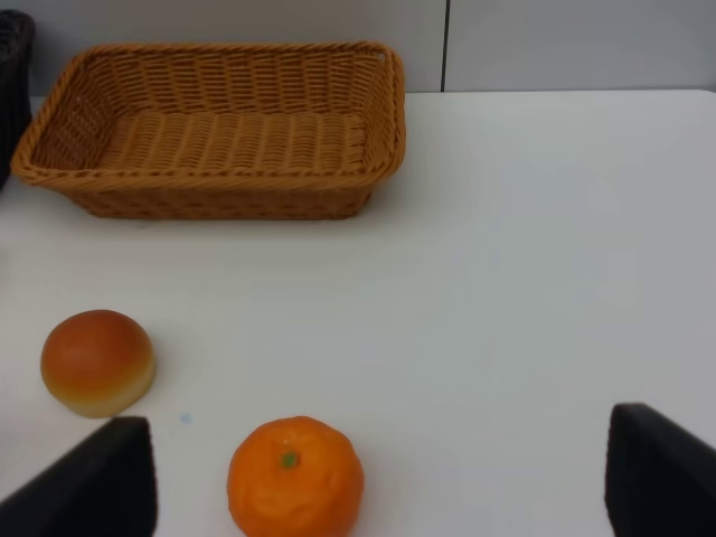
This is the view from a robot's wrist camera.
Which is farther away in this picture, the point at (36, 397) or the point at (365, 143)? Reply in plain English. The point at (365, 143) sits farther back.
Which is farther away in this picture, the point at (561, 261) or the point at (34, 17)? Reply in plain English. The point at (34, 17) sits farther back.
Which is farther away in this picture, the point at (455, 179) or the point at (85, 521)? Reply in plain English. The point at (455, 179) sits farther back.
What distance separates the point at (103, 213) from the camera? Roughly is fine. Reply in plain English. Its depth is about 0.54 m.
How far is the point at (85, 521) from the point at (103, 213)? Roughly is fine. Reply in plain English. approx 0.47 m
